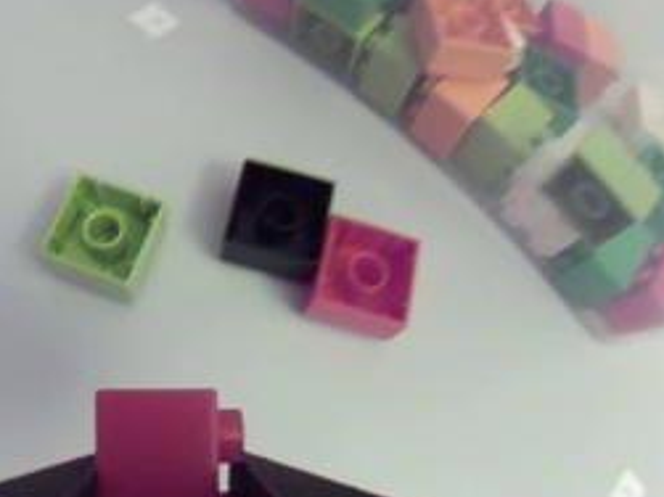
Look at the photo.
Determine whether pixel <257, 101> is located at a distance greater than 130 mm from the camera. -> yes
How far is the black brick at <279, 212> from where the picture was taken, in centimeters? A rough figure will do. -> 20 cm
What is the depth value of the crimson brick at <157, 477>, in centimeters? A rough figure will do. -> 8 cm
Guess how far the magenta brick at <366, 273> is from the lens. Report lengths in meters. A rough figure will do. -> 0.20 m
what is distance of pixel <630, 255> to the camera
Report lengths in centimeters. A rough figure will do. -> 19 cm
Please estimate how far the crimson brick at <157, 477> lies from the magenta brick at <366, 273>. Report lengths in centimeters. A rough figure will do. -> 13 cm
